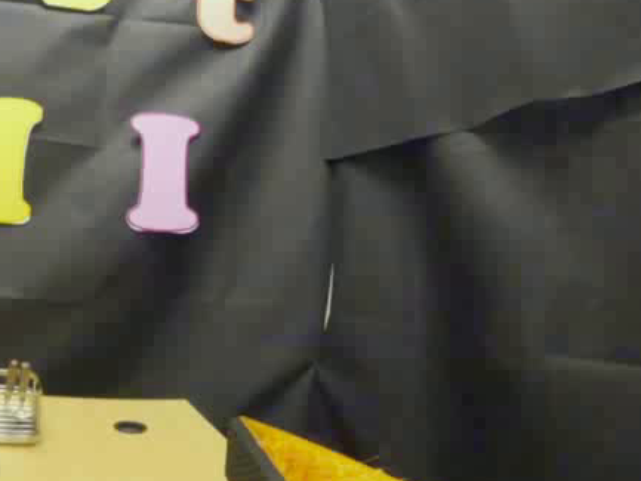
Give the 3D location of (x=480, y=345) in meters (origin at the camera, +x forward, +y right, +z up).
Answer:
(0.787, 0.296, -0.204)

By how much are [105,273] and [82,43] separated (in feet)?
2.056

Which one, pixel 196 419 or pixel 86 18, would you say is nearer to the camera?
pixel 196 419

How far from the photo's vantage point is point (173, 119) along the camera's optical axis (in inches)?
40.57

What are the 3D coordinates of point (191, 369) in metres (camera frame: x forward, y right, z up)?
(1.033, -0.276, -0.342)

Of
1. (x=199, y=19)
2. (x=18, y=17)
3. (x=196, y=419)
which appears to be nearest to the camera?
(x=196, y=419)

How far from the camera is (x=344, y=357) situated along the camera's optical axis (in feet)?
3.456

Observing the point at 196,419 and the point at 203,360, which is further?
the point at 203,360

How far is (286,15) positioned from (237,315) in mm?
924

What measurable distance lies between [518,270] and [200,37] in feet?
3.110

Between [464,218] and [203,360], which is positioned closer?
[464,218]

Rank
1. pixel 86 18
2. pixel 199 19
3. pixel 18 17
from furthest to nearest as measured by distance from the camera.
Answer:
1. pixel 199 19
2. pixel 86 18
3. pixel 18 17

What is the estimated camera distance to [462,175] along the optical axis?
2.862ft

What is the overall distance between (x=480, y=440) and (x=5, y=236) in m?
1.035

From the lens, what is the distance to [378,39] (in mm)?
1082

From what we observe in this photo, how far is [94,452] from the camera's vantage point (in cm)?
55.6

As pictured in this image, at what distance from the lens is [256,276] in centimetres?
109.8

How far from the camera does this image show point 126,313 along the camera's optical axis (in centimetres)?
97.1

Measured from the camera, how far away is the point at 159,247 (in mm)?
1010

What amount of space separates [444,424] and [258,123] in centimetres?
87.7

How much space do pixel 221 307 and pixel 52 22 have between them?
0.876 metres

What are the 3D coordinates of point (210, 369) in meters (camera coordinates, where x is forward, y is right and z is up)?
(1.049, -0.235, -0.342)

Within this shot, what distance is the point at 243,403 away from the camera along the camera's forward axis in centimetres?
107.1
